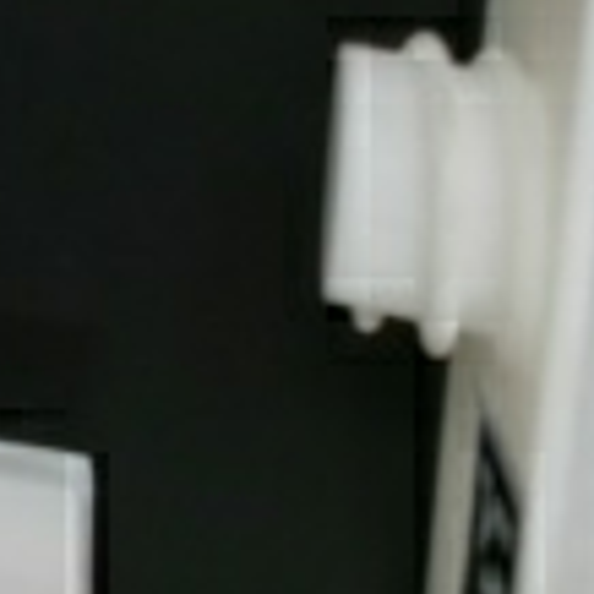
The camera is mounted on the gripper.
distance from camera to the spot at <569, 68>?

4.2in

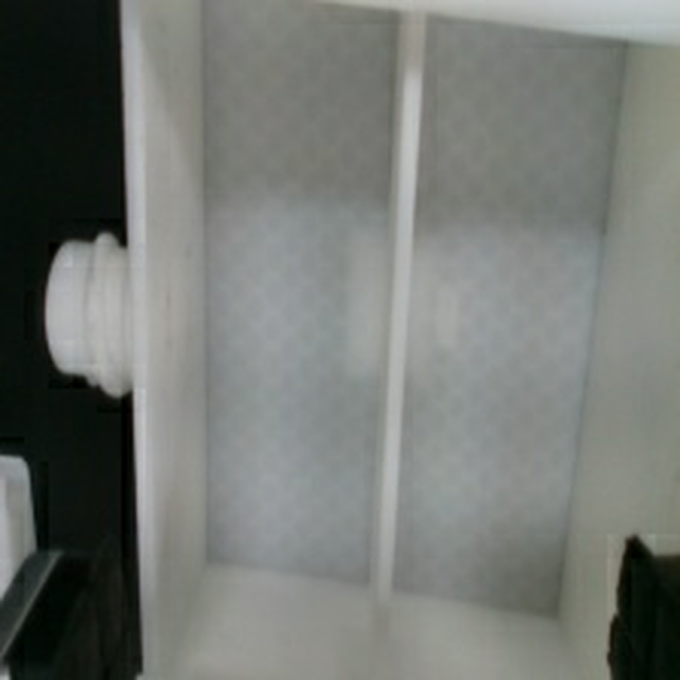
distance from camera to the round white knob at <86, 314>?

4.8in

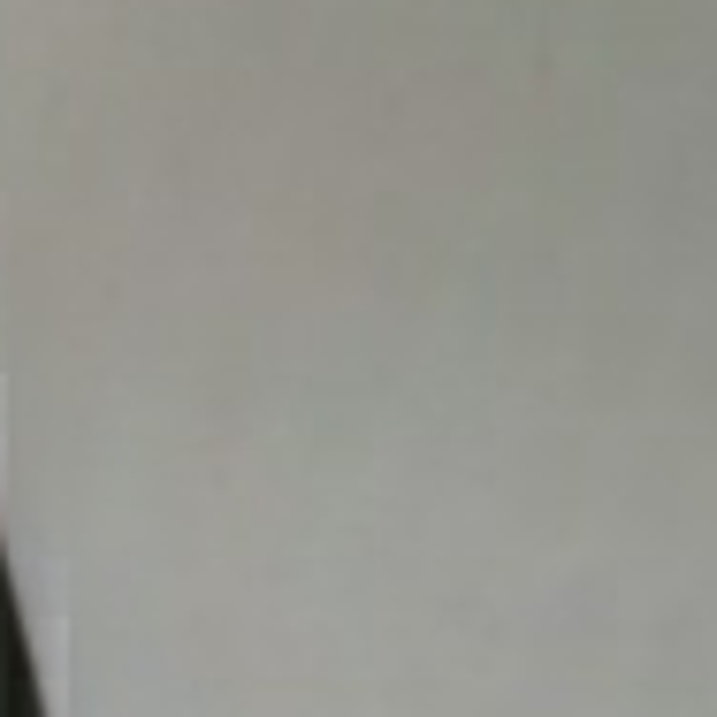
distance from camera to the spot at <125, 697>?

3.2in

